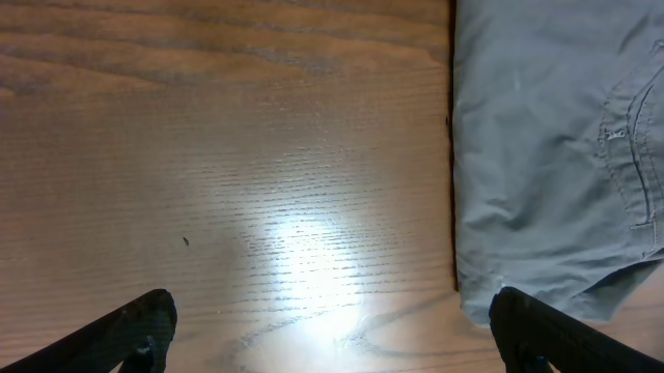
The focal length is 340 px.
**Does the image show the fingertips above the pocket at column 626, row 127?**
No.

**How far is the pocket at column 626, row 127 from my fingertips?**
29.3 centimeters.

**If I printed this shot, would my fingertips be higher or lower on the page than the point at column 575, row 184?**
Lower.

